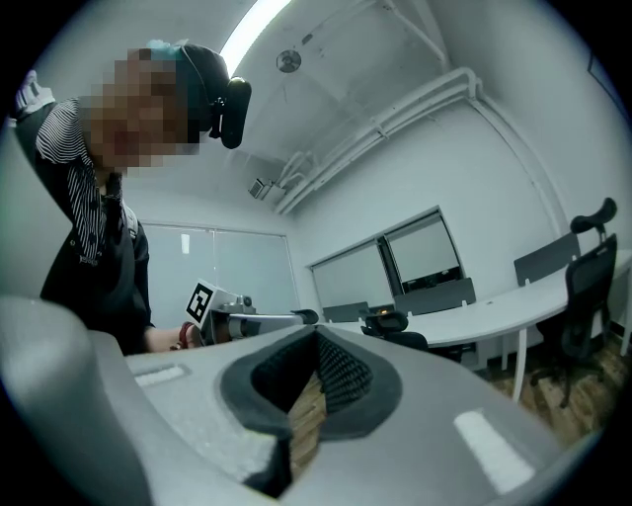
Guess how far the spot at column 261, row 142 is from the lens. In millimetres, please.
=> Estimated at 1931 millimetres.
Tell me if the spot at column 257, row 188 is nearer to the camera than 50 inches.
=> no
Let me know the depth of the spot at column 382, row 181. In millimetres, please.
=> Approximately 1722 millimetres.
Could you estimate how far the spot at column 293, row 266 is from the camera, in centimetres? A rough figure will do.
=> Roughly 252 centimetres from the viewpoint.
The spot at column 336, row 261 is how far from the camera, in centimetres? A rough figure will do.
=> 237 centimetres or so.
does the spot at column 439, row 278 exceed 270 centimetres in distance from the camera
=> no
